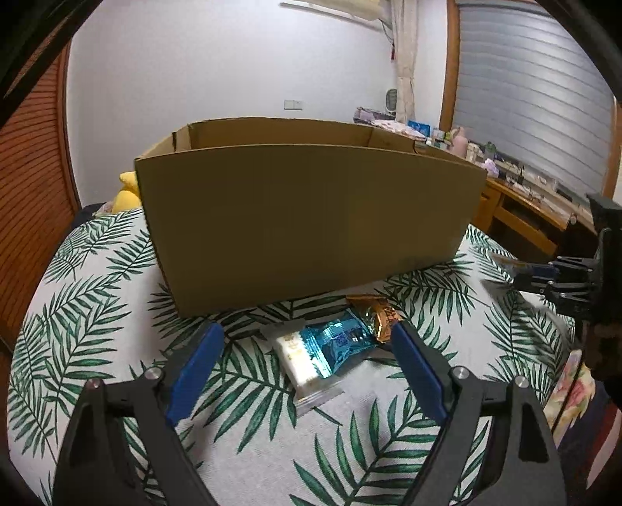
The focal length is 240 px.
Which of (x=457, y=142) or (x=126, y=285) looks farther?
(x=457, y=142)

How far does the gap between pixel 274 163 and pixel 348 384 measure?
139 millimetres

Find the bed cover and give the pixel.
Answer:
(97, 296)

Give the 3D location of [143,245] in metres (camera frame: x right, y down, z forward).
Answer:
(-0.199, -0.016, 0.237)

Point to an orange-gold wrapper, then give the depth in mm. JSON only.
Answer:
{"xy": [383, 313], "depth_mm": 166}

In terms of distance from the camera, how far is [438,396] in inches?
2.37

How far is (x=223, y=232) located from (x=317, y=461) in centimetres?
14.2

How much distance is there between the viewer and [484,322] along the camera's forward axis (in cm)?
18.3

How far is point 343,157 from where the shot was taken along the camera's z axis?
129mm

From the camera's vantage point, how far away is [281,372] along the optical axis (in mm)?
141

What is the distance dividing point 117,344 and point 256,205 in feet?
0.50

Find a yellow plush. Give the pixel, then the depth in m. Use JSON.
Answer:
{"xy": [126, 193], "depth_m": 0.624}

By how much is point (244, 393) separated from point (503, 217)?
143.6cm

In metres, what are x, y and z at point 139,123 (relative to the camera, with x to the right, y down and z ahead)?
(-1.292, -1.027, 1.258)

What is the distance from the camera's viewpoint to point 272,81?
5.039ft

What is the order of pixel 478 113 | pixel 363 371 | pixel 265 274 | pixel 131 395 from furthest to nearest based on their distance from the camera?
pixel 478 113
pixel 265 274
pixel 363 371
pixel 131 395

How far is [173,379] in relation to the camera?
0.210 ft

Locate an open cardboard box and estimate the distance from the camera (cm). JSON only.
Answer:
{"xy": [307, 218], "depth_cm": 14.9}

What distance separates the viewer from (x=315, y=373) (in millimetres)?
127

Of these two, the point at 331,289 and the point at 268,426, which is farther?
the point at 331,289

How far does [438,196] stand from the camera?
18.1cm
